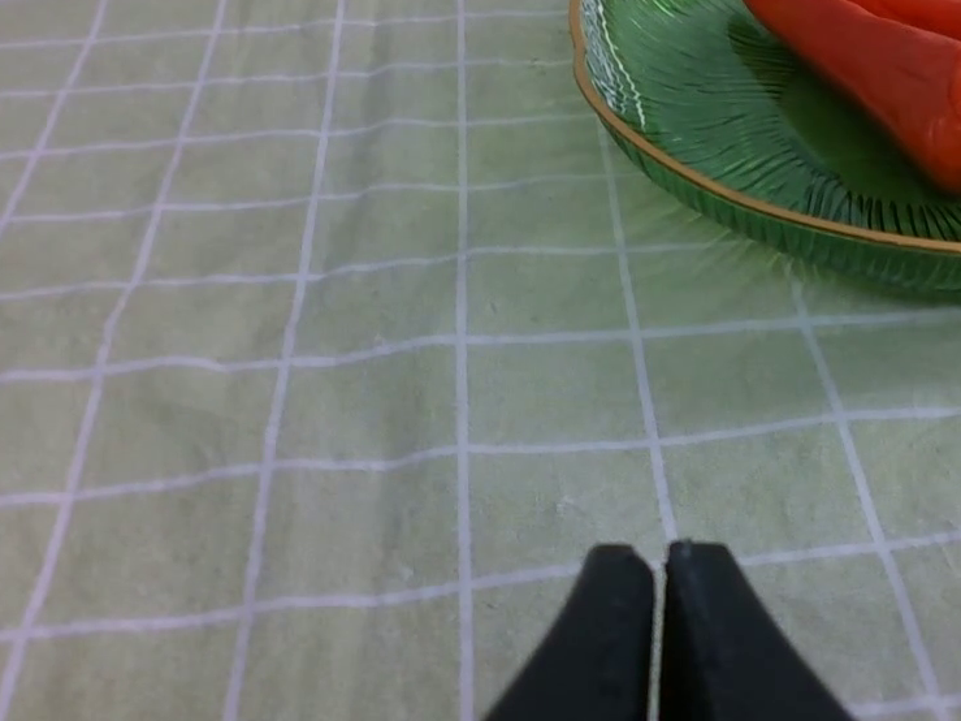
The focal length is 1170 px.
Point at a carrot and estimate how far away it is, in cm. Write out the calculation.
Position in the image: (938, 89)
Edge pixels: (878, 123), (956, 41)
Span in pixels = sqrt((956 - 878)^2 + (123 - 41)^2) = 113 px
True span ≈ 3.3 cm
Distance = focal length * true span / span in pixels = 1170 * 3.3 / 113 = 34.2 cm
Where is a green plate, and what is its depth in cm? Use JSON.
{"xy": [741, 134], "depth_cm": 39.8}
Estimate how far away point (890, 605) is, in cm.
25.8
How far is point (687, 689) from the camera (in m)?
0.093
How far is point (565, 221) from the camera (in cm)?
36.3
